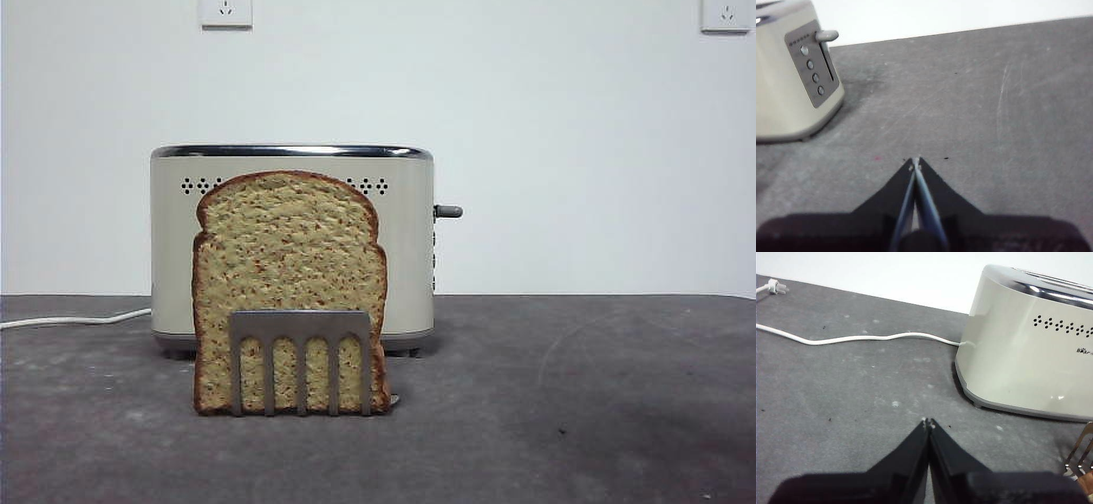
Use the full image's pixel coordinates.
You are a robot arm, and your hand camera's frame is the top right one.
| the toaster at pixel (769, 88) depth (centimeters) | 33.3 |
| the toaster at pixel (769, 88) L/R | left |
